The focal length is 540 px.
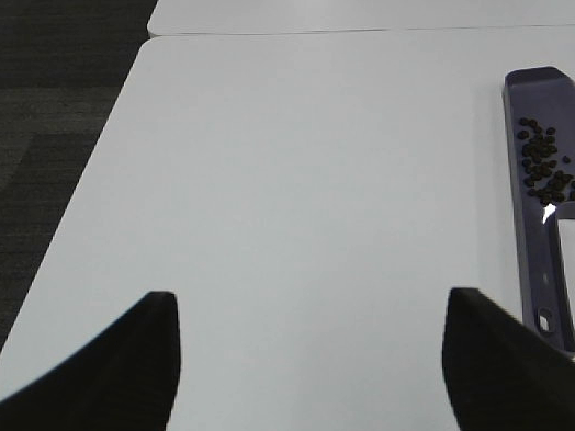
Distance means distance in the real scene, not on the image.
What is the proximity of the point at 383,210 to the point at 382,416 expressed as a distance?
180 millimetres

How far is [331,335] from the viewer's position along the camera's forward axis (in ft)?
1.363

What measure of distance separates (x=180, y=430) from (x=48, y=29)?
2.088 m

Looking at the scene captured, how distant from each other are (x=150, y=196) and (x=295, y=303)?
0.179 metres

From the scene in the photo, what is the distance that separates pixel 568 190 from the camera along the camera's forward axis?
1.574ft

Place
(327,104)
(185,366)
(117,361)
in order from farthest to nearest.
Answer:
1. (327,104)
2. (185,366)
3. (117,361)

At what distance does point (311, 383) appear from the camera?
15.49 inches

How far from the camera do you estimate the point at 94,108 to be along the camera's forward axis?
177.9 cm

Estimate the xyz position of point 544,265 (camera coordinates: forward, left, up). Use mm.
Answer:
(430, -205, -40)

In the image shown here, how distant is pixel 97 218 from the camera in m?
0.502

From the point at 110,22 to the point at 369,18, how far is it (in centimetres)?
169.1

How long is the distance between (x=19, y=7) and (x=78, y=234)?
2111 millimetres

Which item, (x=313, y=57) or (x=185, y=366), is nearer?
(x=185, y=366)

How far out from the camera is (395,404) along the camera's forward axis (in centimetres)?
38.0

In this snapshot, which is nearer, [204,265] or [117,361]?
[117,361]

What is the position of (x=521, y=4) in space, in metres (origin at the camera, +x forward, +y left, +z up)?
(0.668, -0.297, 0.267)

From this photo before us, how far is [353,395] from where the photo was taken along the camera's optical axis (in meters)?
0.386

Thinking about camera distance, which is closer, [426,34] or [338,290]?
[338,290]

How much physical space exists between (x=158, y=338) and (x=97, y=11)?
2.317 meters

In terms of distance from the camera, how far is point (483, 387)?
0.325 feet

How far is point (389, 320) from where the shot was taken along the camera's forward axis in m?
0.419

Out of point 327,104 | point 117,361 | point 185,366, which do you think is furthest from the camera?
point 327,104

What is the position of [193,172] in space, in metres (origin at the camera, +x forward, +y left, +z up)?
(0.529, 0.091, 0.042)
